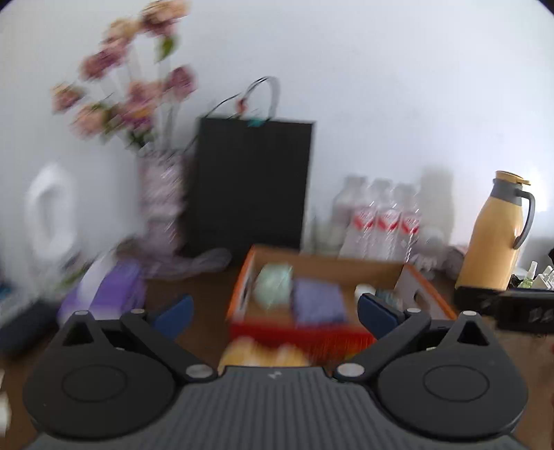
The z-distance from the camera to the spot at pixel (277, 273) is 427 mm.
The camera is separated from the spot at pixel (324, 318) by 379 mm.
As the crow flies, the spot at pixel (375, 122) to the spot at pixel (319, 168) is 181 mm.
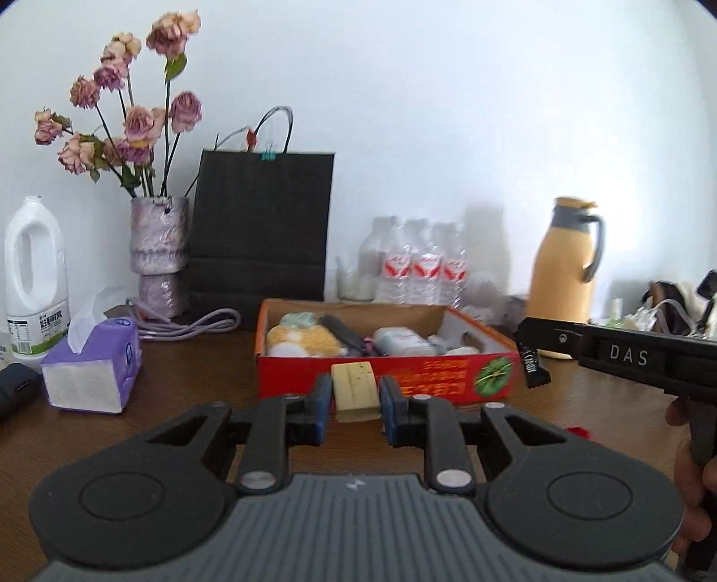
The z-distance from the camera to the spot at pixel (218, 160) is 517 mm.
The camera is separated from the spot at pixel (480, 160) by 667 mm.
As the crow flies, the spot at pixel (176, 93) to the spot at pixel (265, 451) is 779 mm.
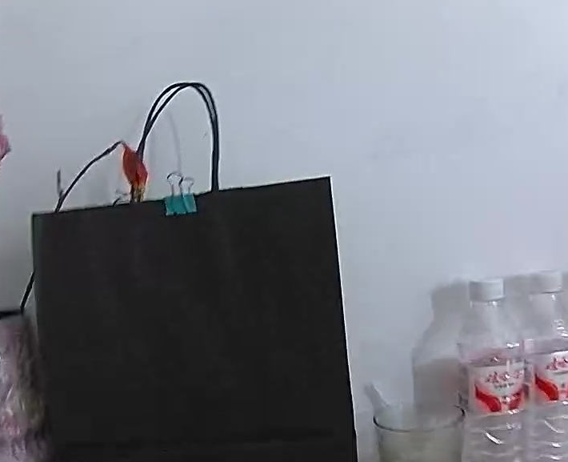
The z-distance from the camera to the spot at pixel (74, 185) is 522 mm.
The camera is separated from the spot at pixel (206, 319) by 449 mm.
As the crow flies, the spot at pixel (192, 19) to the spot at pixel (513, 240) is 376 mm.
